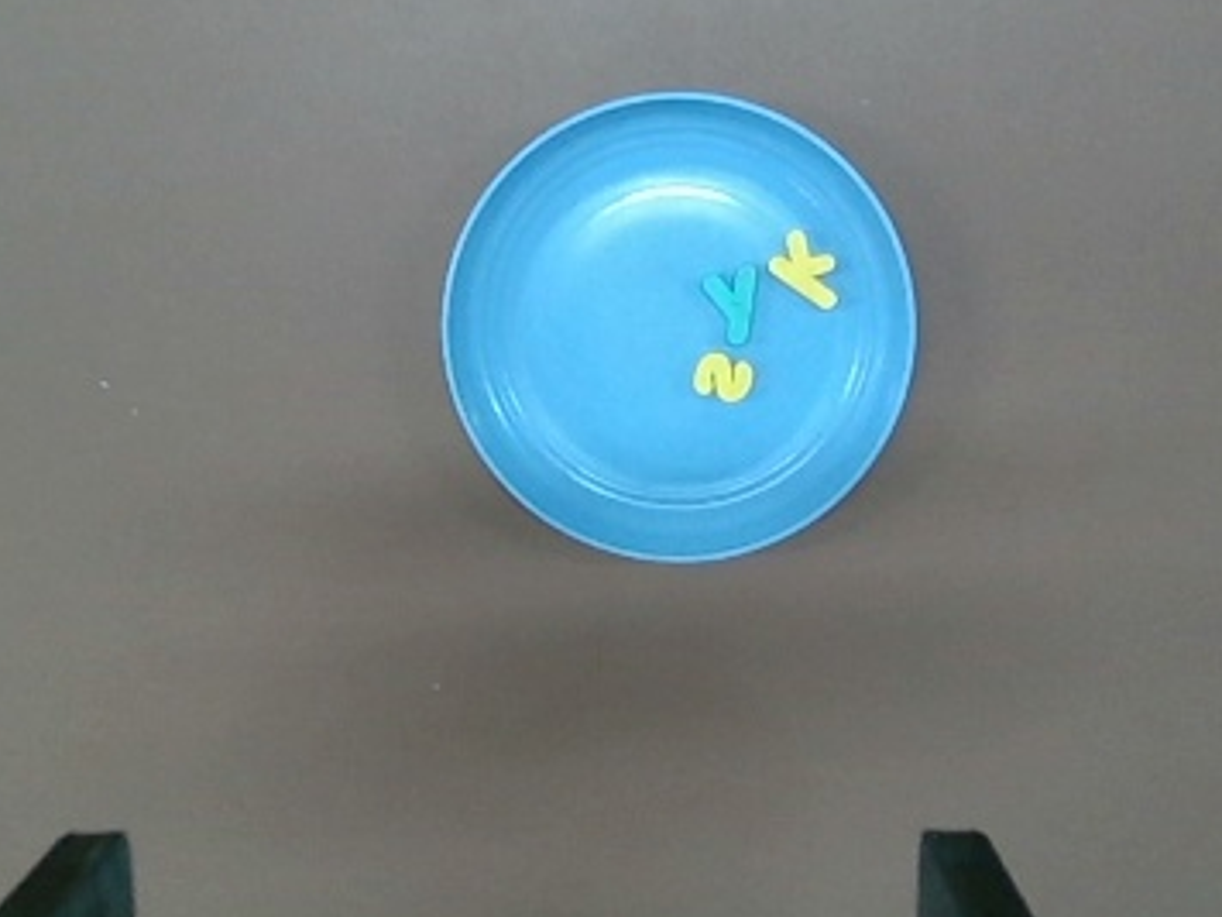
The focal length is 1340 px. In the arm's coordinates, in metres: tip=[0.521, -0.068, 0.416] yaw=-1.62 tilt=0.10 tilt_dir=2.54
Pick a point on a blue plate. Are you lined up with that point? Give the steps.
Blue plate: pixel (677, 379)
Where the gripper would land: (644, 332)
Gap right in the picture: about 0.014 m
Gap up in the picture: about -0.021 m
Picture right, in the arm's axes = (cos(yaw), sin(yaw)) = (cos(-1.62), sin(-1.62)) = (-0.049, -0.999)
Picture up, in the arm's axes = (-sin(yaw), cos(yaw)) = (0.999, -0.049)
Move = gap right * picture right + gap up * picture up = 0.014 * (-0.049, -0.999) + (-0.021) * (0.999, -0.049) = (-0.022, -0.013) m
Goal = tip + move = (0.521, -0.068) + (-0.022, -0.013) = (0.499, -0.081) m
Distance to move = sqrt((-0.022)^2 + (-0.013)^2) = 0.026 m
Lined up (within 0.02 m)? 0.026 >= 0.02, so no
